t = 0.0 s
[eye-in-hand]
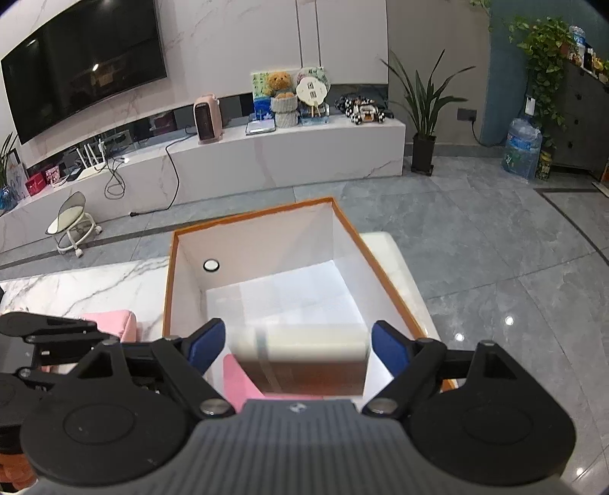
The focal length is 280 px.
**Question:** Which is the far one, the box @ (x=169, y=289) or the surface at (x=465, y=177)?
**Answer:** surface at (x=465, y=177)

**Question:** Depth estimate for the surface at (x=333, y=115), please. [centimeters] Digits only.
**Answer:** 148.3

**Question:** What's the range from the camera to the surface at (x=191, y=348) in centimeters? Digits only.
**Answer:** 10.3

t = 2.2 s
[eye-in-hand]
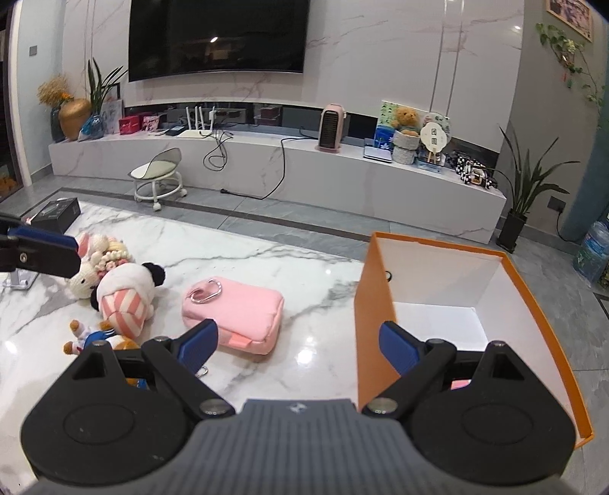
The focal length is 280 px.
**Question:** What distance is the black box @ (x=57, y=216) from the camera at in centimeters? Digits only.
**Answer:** 46.4

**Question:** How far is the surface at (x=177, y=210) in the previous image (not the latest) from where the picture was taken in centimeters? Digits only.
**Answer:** 144.4

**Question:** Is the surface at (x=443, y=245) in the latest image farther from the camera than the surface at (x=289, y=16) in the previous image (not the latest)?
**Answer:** no

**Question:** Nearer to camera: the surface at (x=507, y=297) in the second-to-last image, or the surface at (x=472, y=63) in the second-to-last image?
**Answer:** surface at (x=507, y=297) in the second-to-last image

